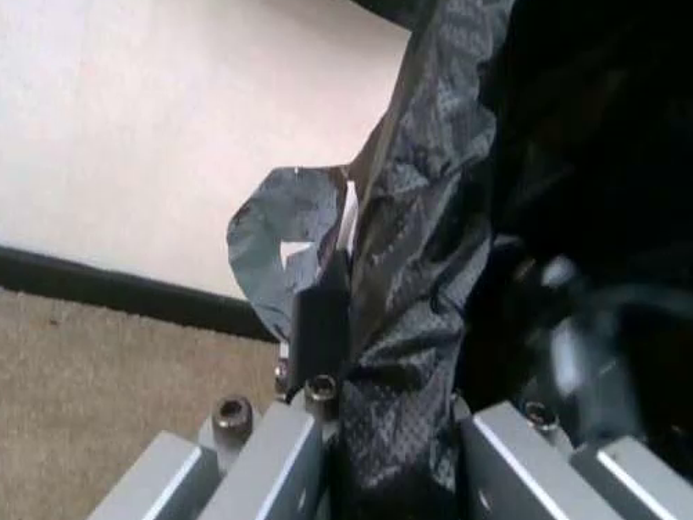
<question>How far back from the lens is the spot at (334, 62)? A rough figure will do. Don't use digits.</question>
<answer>nineteen inches</answer>
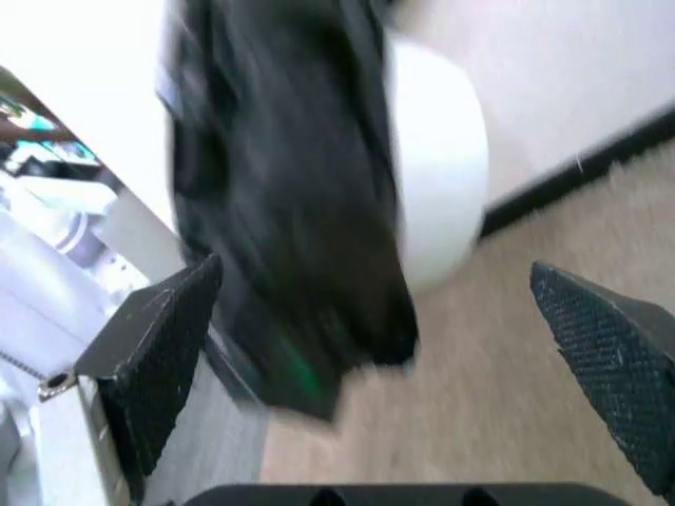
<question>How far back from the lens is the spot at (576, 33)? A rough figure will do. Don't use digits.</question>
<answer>nineteen inches</answer>
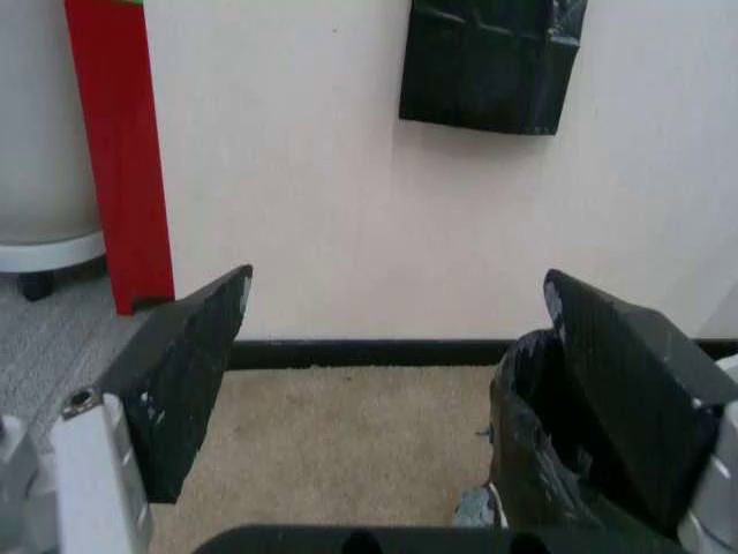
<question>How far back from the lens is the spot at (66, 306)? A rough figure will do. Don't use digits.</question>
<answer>thirty-three inches</answer>
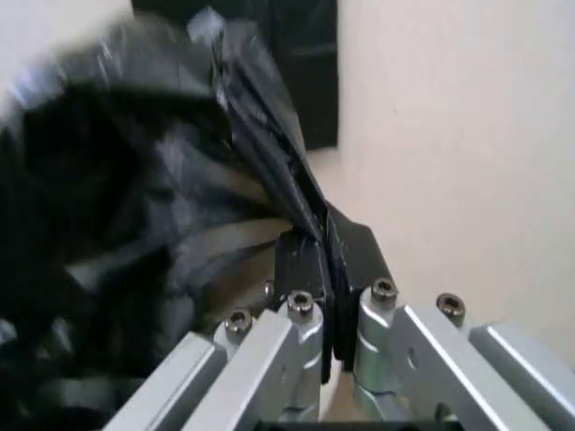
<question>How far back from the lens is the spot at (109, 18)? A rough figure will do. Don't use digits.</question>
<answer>nineteen inches</answer>
